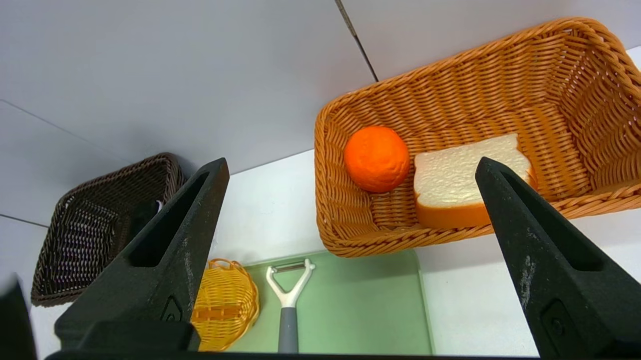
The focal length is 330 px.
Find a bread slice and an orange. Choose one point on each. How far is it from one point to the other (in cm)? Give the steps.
Bread slice: at (450, 208), depth ≈ 26.7 cm
Orange: at (377, 154), depth ≈ 35.0 cm
Offset across the image ≈ 7.0 cm
Depth offset = 35.0 − 26.7 = 8.3 cm
Straight-line distance = √(offset across the image² + depth offset²) = √(7.0² + 8.3²) = 10.9 cm
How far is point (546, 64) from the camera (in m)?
0.335
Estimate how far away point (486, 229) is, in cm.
26.8
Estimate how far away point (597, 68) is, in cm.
29.6
